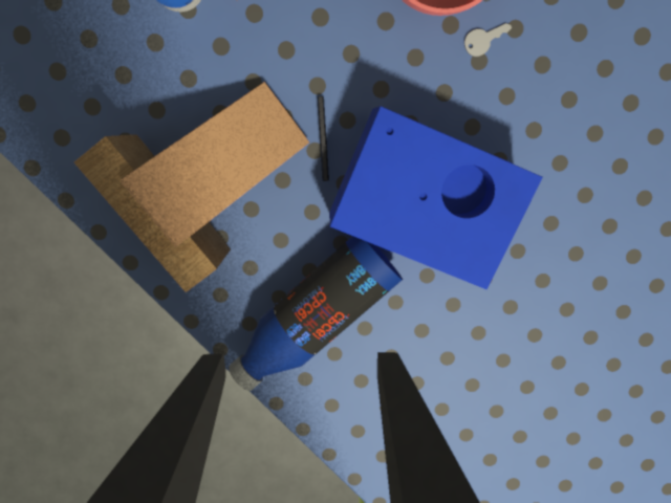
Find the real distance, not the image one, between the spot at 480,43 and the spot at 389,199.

16 centimeters

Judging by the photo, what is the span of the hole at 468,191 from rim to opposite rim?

4 centimeters

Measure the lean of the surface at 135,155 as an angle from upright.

0 degrees

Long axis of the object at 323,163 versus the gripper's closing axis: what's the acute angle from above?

87 degrees

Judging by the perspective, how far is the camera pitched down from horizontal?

77 degrees

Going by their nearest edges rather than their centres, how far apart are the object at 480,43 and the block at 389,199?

7 centimeters

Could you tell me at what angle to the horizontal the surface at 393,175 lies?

0 degrees

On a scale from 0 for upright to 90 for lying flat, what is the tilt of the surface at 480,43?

90 degrees

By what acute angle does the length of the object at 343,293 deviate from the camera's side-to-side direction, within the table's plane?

42 degrees

